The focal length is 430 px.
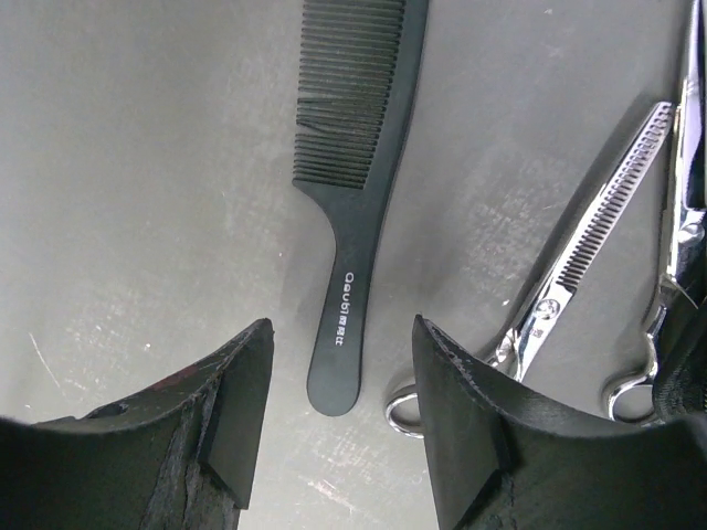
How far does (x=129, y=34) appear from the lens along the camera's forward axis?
0.14m

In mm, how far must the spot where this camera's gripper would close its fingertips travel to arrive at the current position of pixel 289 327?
28

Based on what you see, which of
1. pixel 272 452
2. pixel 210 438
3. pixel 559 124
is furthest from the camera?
pixel 272 452

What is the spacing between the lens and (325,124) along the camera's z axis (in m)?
0.14

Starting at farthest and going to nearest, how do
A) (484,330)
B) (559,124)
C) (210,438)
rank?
(484,330), (559,124), (210,438)

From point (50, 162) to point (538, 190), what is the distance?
0.17 metres

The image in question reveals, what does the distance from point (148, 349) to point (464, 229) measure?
0.14 metres

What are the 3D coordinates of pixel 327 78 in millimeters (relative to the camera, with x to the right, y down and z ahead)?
(-8, -59, 134)

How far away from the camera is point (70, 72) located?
142mm

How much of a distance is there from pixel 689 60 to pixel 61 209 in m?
0.21

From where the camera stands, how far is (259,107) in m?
0.14

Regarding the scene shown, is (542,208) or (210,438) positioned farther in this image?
(542,208)

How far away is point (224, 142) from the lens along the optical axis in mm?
145

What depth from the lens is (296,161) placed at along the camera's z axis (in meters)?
0.14

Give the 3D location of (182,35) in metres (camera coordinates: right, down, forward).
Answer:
(-0.053, -0.073, 0.134)

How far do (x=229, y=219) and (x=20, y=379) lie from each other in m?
0.13

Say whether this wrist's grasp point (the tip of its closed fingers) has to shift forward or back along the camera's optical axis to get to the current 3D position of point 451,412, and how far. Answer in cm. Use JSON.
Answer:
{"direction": "back", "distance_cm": 5.3}

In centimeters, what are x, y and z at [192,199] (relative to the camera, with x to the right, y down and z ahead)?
(-5.7, -2.5, 15.3)

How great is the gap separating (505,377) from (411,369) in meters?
0.07

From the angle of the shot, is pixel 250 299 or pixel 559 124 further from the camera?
pixel 250 299

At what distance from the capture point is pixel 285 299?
16.4 centimetres

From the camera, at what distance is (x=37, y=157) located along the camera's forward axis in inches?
6.03

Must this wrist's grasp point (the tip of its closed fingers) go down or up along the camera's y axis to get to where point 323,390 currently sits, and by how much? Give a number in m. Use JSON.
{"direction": "down", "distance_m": 0.029}

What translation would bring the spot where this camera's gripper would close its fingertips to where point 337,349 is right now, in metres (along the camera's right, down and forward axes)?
(-0.002, 0.011, 0.019)

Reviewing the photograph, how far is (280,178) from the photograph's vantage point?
14.7 centimetres

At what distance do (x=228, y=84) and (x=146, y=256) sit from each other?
71mm
